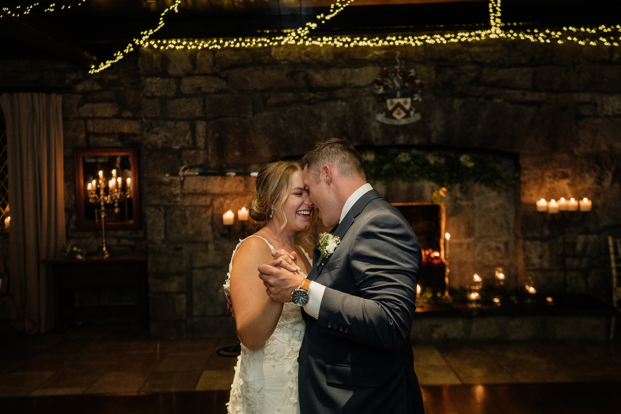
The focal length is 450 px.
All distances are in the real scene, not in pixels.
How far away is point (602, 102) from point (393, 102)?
212 centimetres

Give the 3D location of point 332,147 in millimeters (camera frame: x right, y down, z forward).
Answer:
(87, -235, 1771)

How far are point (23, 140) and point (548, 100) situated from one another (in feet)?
18.4

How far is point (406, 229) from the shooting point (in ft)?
4.99

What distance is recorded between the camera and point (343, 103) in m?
4.54

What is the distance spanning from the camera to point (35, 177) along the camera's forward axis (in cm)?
506

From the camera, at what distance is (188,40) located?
4.52 metres

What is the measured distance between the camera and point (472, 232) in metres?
5.04

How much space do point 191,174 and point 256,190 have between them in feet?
8.56

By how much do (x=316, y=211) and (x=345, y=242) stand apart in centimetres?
72

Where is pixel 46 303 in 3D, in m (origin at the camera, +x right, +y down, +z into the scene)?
(-2.94, 1.08, 5.04)

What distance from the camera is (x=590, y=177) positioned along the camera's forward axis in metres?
4.62

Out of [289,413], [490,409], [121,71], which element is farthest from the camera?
[121,71]

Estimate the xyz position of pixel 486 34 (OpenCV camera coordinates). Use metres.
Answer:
(1.75, -1.71, 4.48)

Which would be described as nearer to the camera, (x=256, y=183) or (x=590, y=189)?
(x=256, y=183)

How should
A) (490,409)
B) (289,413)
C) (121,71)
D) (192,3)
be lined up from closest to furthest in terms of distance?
(289,413) → (490,409) → (192,3) → (121,71)

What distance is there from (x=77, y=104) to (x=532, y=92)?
5.01m

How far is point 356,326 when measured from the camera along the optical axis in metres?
1.39

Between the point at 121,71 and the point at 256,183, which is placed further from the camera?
the point at 121,71

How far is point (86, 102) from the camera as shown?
5.27 meters

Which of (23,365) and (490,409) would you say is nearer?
(490,409)

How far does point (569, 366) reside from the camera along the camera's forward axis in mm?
3793

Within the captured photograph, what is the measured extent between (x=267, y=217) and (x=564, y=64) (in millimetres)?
3898
